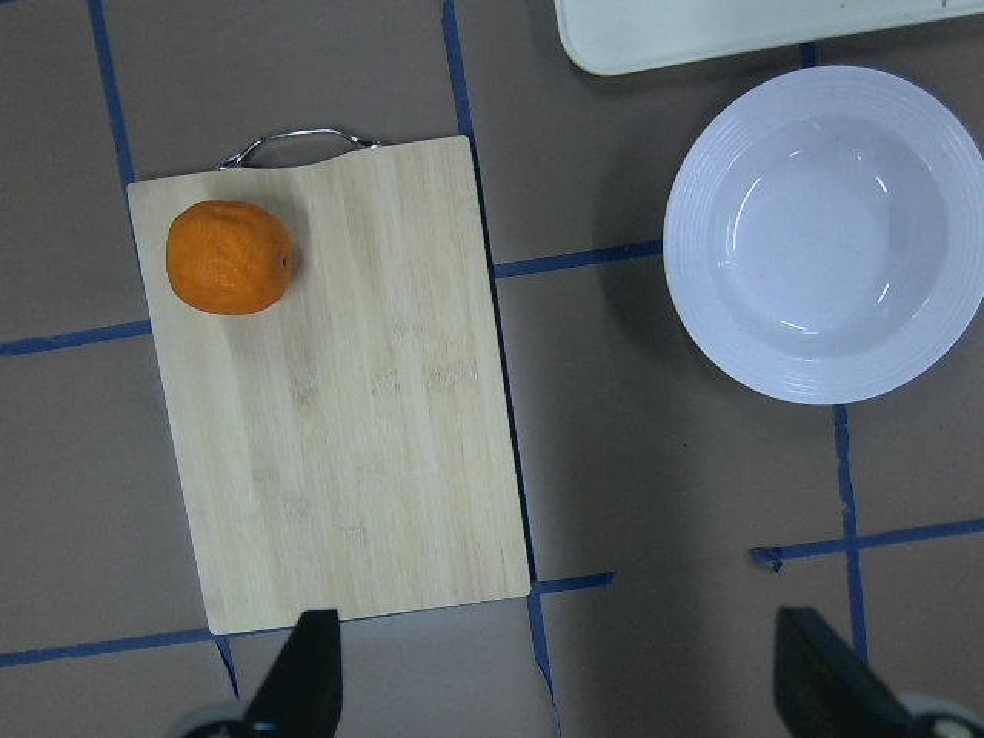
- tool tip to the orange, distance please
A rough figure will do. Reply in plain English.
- Measured at the fingertips, my distance to the orange is 353 mm.
